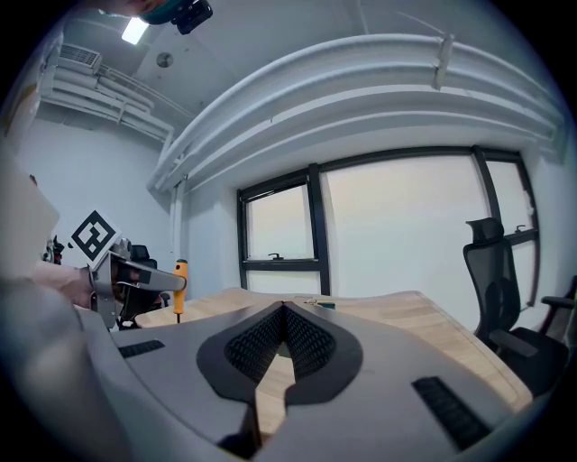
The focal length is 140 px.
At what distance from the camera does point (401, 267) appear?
Point (401, 267) sits about 83.1 centimetres away.
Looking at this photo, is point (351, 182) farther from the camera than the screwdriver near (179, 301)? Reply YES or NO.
YES
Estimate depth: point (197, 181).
144.8 centimetres or so.
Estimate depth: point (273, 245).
About 130.3 centimetres from the camera.
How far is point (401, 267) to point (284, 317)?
Straight line: 114.2 centimetres.
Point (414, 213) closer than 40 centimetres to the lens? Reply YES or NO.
NO
